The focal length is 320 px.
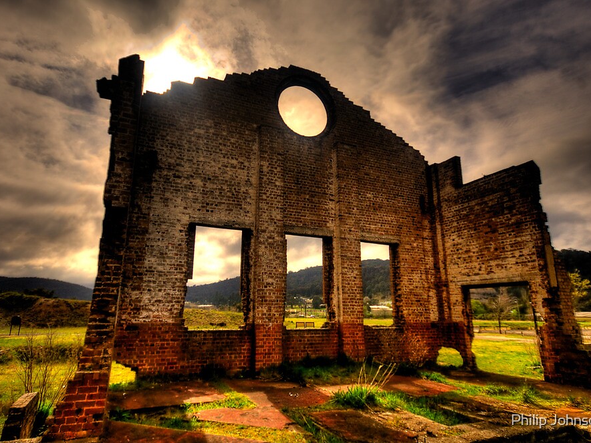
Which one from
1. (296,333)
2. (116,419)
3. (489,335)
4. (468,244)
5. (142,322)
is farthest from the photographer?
(489,335)

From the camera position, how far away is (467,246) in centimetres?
976

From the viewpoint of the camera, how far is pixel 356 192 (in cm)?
965

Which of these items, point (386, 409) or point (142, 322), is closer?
point (386, 409)

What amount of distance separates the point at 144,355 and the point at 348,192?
6.58 meters

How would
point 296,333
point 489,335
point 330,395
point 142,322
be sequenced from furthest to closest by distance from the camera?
point 489,335 → point 296,333 → point 142,322 → point 330,395

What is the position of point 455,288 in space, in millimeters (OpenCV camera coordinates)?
(4811, 2025, 9856)

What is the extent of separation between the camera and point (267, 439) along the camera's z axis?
3628 mm

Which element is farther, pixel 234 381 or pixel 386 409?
pixel 234 381

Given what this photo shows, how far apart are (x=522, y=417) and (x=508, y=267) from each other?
16.7ft

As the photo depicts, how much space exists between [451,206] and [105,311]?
32.2 feet

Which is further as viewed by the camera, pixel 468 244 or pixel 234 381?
pixel 468 244

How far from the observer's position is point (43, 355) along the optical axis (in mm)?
5241

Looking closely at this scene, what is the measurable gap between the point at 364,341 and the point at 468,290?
3729 millimetres

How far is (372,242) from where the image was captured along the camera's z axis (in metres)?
9.69

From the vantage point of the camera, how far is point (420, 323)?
31.9 feet

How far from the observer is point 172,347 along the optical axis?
21.9 feet

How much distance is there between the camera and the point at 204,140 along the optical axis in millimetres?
8008

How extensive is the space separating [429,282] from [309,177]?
5023mm

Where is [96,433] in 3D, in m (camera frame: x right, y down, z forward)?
(-2.30, 2.46, 3.65)

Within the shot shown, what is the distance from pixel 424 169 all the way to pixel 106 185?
980 cm

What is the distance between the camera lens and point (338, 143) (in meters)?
9.69

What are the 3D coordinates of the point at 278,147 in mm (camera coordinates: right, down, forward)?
(-468, -2014, 8691)
